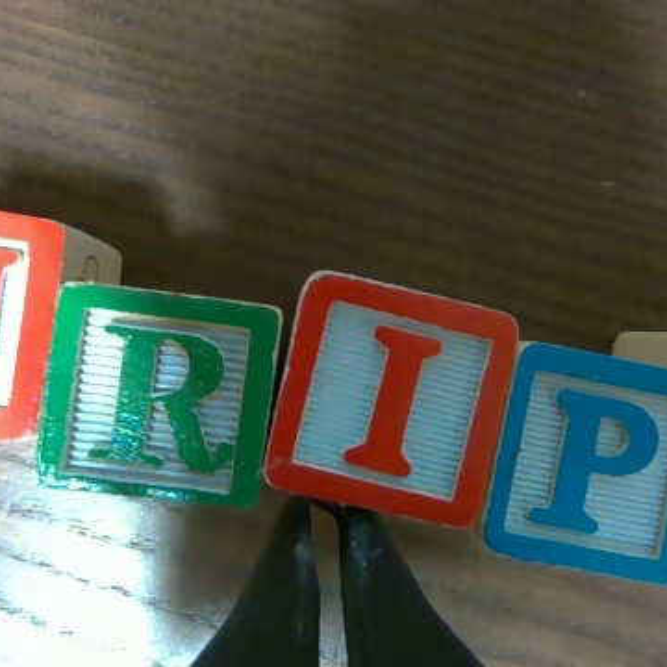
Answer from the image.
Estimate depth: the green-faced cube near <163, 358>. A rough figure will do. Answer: Approximately 8 centimeters.
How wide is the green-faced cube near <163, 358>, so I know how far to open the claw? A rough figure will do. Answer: Approximately 3 centimeters.
